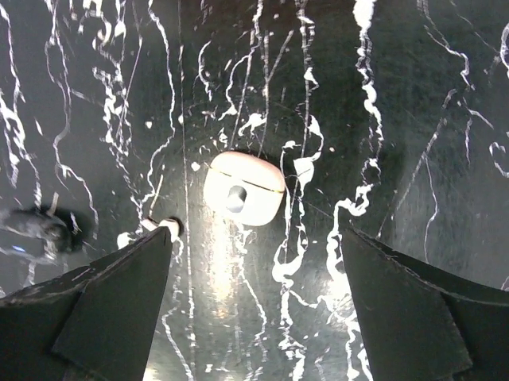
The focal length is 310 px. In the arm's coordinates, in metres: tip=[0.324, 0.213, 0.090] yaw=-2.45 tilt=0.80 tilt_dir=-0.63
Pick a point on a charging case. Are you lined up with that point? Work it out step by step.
Charging case: pixel (244, 188)
Where the gripper would land if lowered straight down: (278, 214)
Error right in the picture: about -0.020 m
Error up in the picture: about 0.018 m
Picture right, in the arm's axes = (cos(yaw), sin(yaw)) = (cos(-2.45), sin(-2.45)) = (-0.770, -0.638)
Picture up, in the arm's axes = (-sin(yaw), cos(yaw)) = (0.638, -0.770)
Move = error right * picture right + error up * picture up = -0.020 * (-0.770, -0.638) + 0.018 * (0.638, -0.770) = (0.027, -0.001) m
Target = tip + move = (0.324, 0.213) + (0.027, -0.001) = (0.351, 0.212) m
Distance to move = sqrt(0.027^2 + (-0.001)^2) = 0.027 m
Lined up (within 0.02 m)? 0.027 >= 0.02, so no
